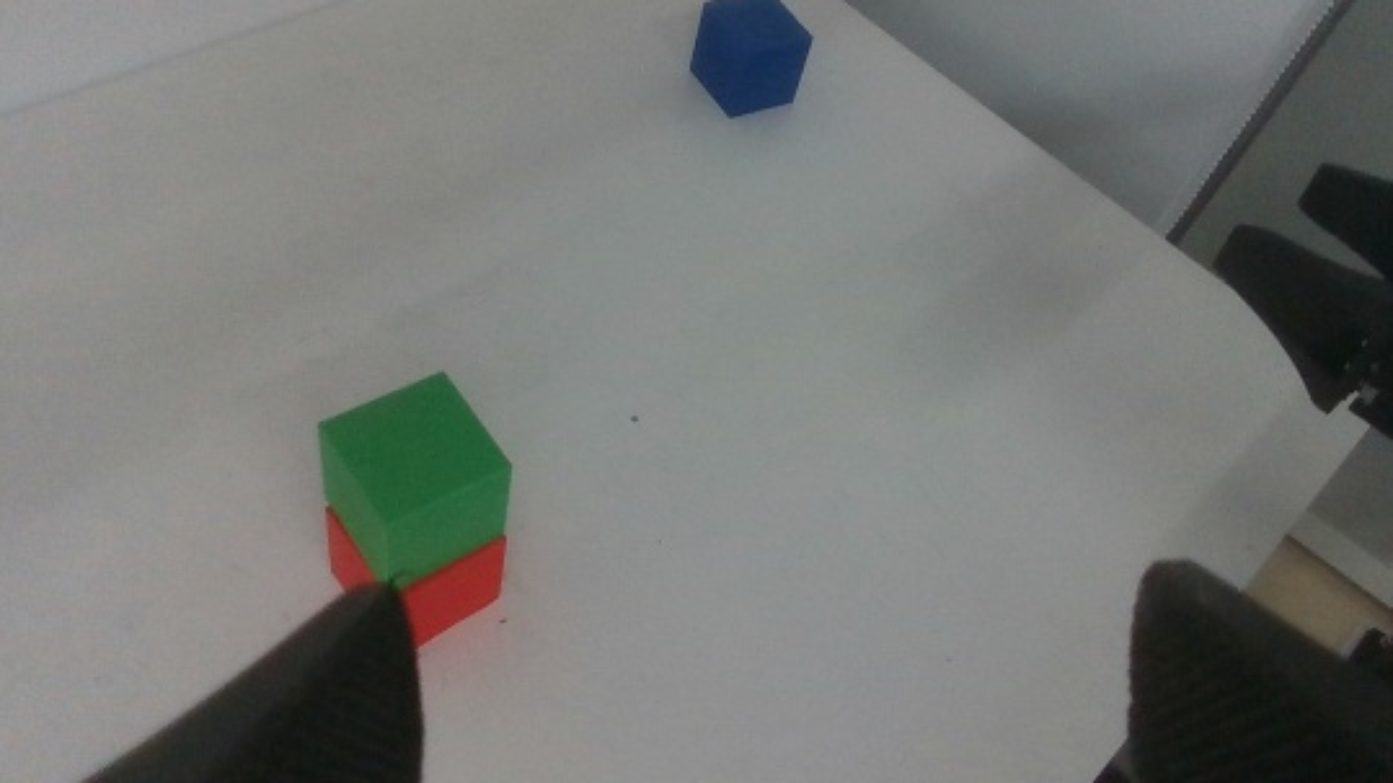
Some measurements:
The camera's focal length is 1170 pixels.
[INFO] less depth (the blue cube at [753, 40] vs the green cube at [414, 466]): The green cube
